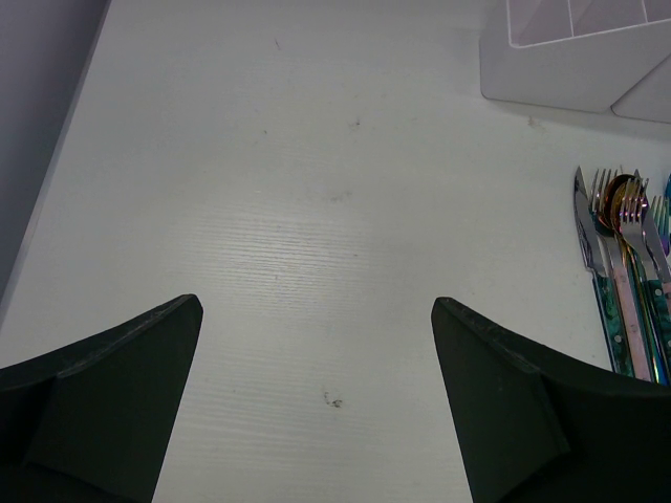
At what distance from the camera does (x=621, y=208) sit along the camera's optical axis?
0.389 meters

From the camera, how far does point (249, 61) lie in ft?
1.440

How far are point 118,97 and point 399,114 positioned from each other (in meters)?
0.290

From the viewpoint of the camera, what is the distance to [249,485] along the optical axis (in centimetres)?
31.1

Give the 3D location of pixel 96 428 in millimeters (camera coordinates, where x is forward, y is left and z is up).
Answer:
(85, 49, -36)

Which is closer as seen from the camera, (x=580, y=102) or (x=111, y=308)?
(x=111, y=308)

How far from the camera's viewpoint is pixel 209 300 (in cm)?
35.4

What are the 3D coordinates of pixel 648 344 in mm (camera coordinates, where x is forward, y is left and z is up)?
(355, -279, -76)

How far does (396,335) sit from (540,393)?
28.4cm

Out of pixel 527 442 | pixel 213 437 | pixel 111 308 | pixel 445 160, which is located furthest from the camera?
pixel 445 160

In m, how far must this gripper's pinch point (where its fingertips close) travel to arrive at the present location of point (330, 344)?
0.207

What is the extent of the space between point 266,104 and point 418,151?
16.4 cm

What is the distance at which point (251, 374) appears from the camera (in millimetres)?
337

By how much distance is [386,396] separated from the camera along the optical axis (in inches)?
13.29

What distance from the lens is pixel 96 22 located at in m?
0.469

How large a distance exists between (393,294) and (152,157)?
265 millimetres

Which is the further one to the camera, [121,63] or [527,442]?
[121,63]

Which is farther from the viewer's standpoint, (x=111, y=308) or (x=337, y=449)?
(x=111, y=308)

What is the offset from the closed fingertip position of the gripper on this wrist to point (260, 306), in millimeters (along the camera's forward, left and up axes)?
(206, 55, -25)

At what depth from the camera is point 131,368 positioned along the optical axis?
0.099 meters

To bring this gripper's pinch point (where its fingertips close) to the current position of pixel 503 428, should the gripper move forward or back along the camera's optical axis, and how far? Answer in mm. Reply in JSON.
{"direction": "back", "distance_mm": 60}

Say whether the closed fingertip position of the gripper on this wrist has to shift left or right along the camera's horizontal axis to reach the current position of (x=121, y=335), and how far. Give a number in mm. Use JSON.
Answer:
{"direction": "left", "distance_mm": 47}

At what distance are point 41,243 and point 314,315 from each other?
25.2 cm

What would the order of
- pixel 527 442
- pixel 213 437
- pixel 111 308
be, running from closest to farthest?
pixel 527 442 < pixel 213 437 < pixel 111 308

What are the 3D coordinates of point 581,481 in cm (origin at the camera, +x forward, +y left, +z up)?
(6.6, -4.1, -3.6)

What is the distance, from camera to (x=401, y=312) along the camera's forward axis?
0.361 meters

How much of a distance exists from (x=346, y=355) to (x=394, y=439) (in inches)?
3.01
